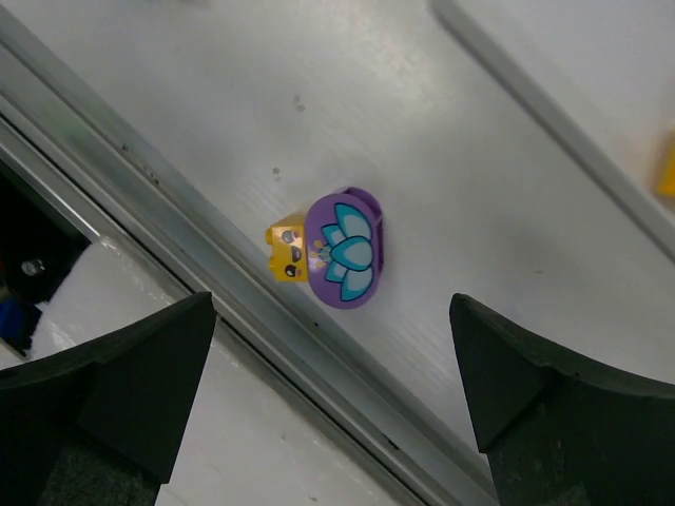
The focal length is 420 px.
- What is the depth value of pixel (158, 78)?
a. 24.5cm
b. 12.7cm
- a
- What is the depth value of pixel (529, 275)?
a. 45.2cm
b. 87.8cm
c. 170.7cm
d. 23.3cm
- d
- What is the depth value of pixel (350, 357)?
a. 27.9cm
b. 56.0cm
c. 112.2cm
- a
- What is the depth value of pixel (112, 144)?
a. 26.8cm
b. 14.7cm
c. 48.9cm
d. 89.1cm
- a
